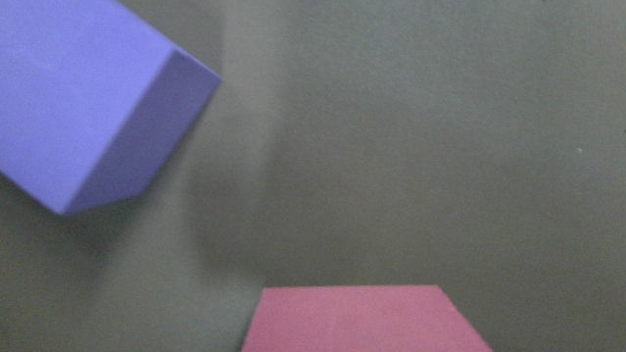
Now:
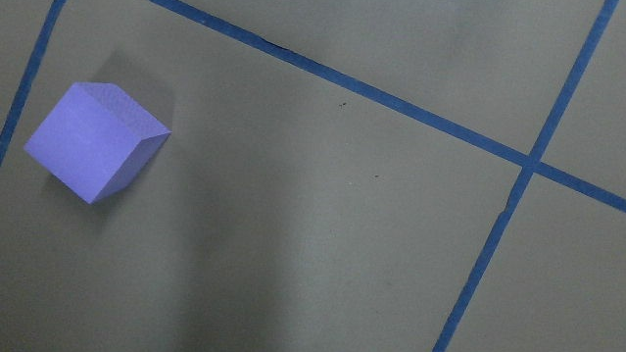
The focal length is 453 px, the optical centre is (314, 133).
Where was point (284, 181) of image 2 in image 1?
[450, 154]
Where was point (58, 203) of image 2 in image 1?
[8, 240]
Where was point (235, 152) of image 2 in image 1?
[350, 106]
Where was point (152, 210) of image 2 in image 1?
[195, 236]
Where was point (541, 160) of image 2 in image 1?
out of view
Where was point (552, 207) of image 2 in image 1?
out of view
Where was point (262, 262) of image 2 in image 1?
hidden
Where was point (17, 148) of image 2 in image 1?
out of view
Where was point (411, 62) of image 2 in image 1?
out of view
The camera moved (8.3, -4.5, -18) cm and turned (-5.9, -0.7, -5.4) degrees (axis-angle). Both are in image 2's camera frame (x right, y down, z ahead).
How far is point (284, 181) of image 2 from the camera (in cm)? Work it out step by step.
Match in image 1: (450, 154)
Lens distortion: small
Without the rotation = (450, 154) rotated by (5.9, 0.7, 5.4) degrees = (456, 120)
Disparity in x = 456 - 284 = 172 px
Pixels from centre = 456 - 314 = 142 px
Depth = (focal length · move right - pixels from centre · move ahead) / disparity = (453 · 8.3 - 142 · (-18)) / 172 = (3759.9 - (-2556)) / 172 = 6315.9 / 172 = 36.7 cm
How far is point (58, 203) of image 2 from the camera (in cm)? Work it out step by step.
Match in image 1: (8, 240)
Lens distortion: small
Without the rotation = (8, 240) rotated by (5.9, 0.7, 5.4) degrees = (14, 163)
Disparity in x = 14 - 58 = -44 px
Pixels from centre = 14 - 314 = -300 px
Depth = (focal length · move right - pixels from centre · move ahead) / disparity = (453 · 8.3 - (-300) · (-18)) / (-44) = (3759.9 - 5400) / (-44) = -1640.1 / (-44) = 37.3 cm
